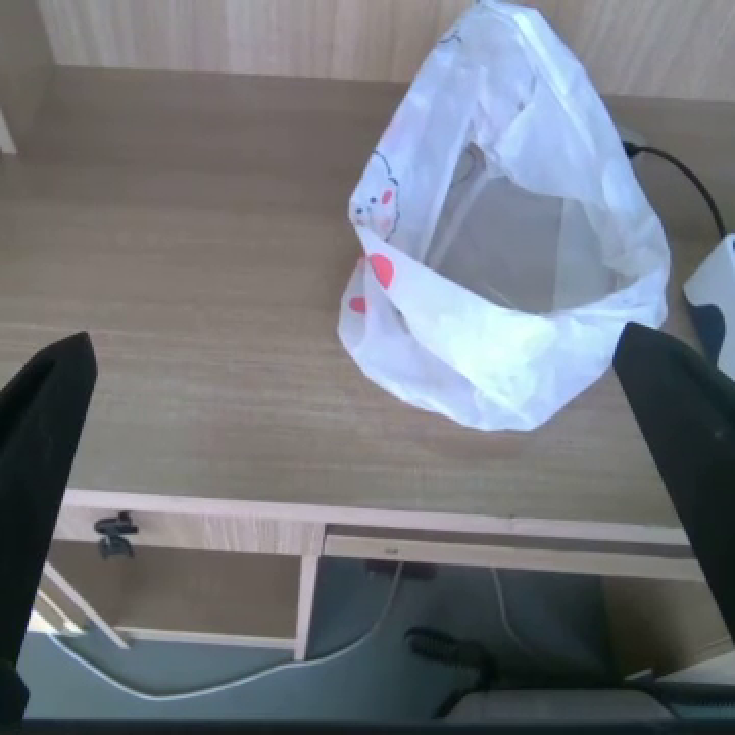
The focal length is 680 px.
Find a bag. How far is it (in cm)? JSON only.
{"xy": [515, 264], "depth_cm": 54.7}
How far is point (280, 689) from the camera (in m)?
1.019
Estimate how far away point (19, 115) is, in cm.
61.3
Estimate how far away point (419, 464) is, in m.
0.453
